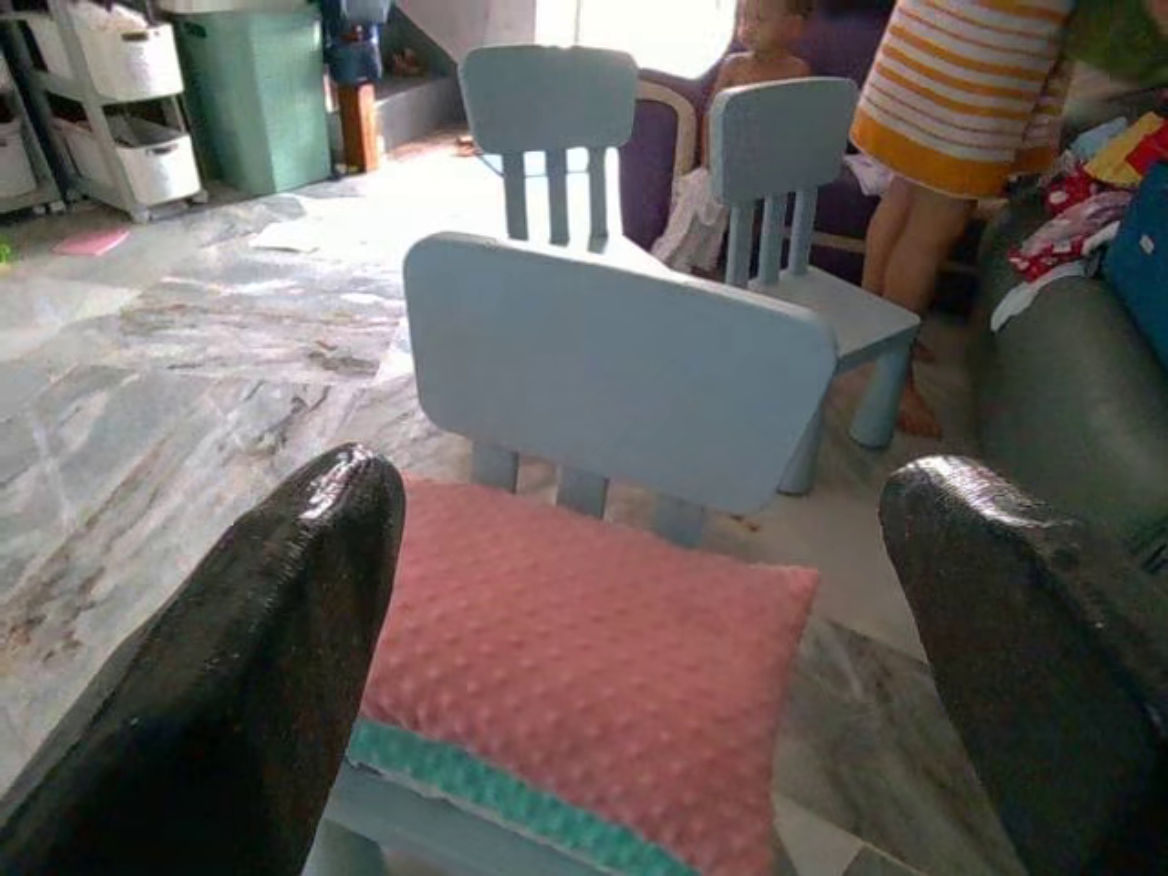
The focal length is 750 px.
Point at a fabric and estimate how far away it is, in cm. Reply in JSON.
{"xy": [606, 661], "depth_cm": 51.0}
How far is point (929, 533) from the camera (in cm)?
9.2
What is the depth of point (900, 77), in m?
1.397
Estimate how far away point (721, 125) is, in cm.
119.1
